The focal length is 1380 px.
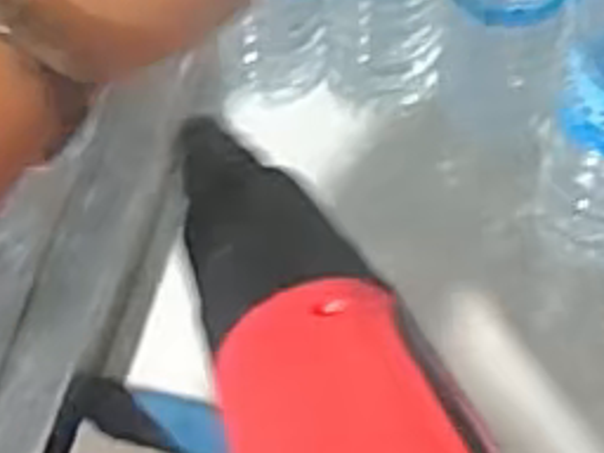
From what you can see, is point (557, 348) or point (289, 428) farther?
point (557, 348)

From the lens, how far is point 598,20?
0.59 m

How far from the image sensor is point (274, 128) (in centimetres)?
75.3

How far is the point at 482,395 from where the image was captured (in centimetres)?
67.7

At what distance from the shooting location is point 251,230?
47.4cm

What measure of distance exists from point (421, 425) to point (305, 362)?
0.141ft

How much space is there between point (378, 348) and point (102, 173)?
1.035 ft

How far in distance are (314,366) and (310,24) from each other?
340 millimetres

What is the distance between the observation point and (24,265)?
2.151ft

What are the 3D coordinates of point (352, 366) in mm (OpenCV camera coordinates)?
(15, 41, 400)

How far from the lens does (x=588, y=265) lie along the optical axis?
689 mm

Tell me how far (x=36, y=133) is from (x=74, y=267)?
0.30m

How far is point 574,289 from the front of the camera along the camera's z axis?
688mm

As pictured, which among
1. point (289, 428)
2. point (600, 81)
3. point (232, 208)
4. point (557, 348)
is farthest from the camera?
point (557, 348)

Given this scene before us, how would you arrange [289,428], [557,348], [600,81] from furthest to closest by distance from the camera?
[557,348] → [600,81] → [289,428]

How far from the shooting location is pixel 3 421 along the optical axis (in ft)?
2.06

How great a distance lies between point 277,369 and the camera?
411 millimetres

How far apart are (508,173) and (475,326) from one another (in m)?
0.09

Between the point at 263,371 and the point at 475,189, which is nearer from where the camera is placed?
the point at 263,371

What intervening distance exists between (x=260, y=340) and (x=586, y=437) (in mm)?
289

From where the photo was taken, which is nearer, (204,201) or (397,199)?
(204,201)

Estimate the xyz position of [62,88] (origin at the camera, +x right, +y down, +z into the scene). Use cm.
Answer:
(-6.4, -3.7, 37.0)

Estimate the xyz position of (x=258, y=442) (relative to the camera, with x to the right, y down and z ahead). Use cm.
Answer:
(-1.3, 6.4, 40.9)
